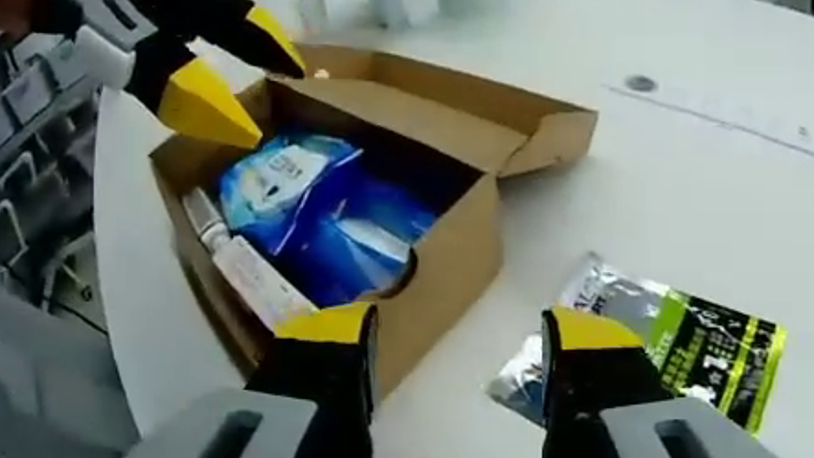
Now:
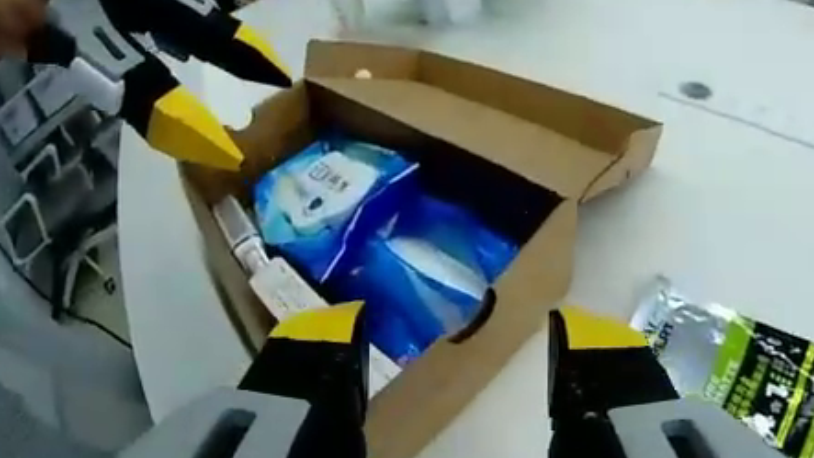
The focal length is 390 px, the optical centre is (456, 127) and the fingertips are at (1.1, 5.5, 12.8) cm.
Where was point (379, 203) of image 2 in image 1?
[326, 185]
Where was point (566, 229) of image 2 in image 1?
[488, 202]
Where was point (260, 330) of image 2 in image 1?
[221, 300]
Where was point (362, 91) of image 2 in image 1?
[319, 89]
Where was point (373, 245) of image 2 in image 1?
[323, 224]
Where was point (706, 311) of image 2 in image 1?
[640, 286]
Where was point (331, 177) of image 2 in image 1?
[288, 167]
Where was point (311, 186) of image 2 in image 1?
[271, 176]
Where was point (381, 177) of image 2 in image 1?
[329, 162]
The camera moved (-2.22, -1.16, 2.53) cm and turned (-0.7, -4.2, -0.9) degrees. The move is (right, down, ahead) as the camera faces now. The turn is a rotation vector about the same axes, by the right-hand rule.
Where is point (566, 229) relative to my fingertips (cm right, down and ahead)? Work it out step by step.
Same point in image 1: (488, 202)
Lens distortion: too large to triangulate
Depth by eye ≈ 18.6 cm
Right of the camera ≈ 5.5 cm
Down from the camera ≈ 5.1 cm
From the fingertips = (right, down, depth) - fingertips = (5.5, 5.1, 18.6) - (1.1, 5.5, 12.8) = (4.4, -0.4, 5.8) cm
Between the fingers? no
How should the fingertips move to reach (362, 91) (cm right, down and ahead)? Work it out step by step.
Same point in image 1: (319, 89)
Lens distortion: too large to triangulate
Depth by eye ≈ 34.6 cm
Right of the camera ≈ -8.5 cm
Down from the camera ≈ -3.3 cm
From the fingertips = (right, down, depth) - fingertips = (-8.5, -3.3, 34.6) - (1.1, 5.5, 12.8) = (-9.6, -8.8, 21.8) cm
Between the fingers? no
